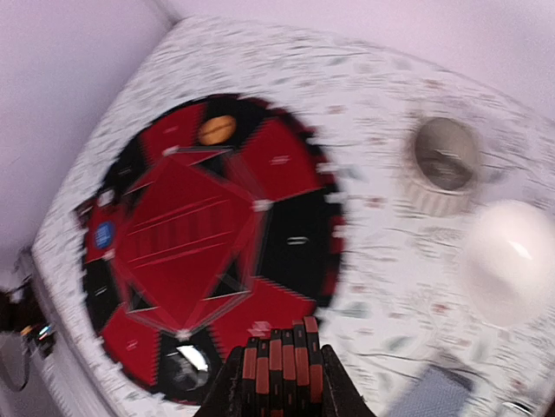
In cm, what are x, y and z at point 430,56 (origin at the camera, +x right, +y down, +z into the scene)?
(22.5, -22.4, 36.1)

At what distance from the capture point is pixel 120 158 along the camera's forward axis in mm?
539

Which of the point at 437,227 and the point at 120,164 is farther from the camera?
the point at 120,164

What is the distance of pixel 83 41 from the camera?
0.488 metres

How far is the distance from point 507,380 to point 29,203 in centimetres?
96.0

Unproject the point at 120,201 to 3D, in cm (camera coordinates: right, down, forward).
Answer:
(-29.5, -1.1, 49.7)

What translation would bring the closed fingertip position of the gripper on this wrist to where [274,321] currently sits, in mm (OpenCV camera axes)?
(-7, 80, 236)

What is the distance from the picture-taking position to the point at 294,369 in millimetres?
73

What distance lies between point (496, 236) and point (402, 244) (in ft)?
0.343

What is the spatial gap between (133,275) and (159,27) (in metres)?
0.590

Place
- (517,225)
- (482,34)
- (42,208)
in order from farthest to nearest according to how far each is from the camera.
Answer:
(42,208) > (482,34) > (517,225)

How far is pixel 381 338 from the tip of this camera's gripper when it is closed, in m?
0.234

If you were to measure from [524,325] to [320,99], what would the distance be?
39.1 cm

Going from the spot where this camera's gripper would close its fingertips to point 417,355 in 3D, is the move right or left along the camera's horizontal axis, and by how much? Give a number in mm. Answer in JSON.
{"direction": "right", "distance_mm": 144}

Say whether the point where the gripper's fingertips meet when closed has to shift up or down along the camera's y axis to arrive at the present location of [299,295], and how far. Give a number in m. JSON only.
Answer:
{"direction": "down", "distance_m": 0.049}

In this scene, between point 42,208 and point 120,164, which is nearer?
point 120,164

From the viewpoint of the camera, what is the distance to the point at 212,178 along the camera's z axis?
0.428 m

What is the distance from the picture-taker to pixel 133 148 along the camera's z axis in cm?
52.8

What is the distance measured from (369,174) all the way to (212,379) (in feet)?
1.067

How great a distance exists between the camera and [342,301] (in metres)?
0.309

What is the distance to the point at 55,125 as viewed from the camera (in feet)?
1.760

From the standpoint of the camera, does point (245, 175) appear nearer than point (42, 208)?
Yes

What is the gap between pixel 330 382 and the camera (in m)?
0.066

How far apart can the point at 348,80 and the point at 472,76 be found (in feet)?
0.606

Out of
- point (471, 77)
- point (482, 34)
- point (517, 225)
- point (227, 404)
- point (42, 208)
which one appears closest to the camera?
point (227, 404)

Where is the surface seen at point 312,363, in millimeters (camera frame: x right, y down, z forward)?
(9, 43, 73)

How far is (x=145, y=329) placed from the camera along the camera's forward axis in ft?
1.282
